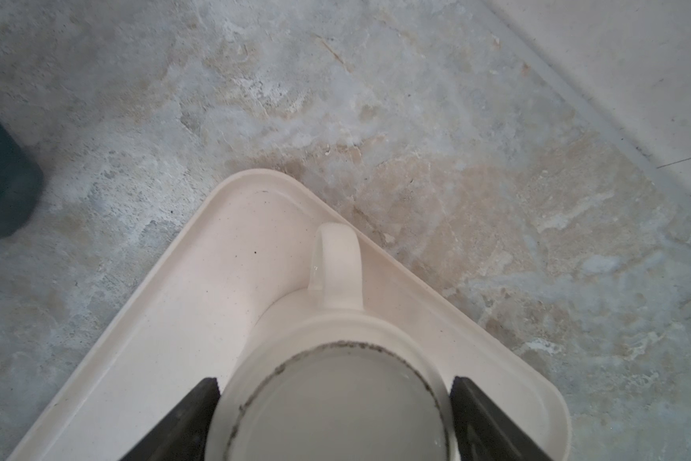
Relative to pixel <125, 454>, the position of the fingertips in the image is higher.
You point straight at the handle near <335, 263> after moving 0.2 centimetres right and 3.4 centimetres up.
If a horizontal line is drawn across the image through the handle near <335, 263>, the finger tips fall below it.
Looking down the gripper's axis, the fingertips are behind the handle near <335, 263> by 2.6 centimetres.
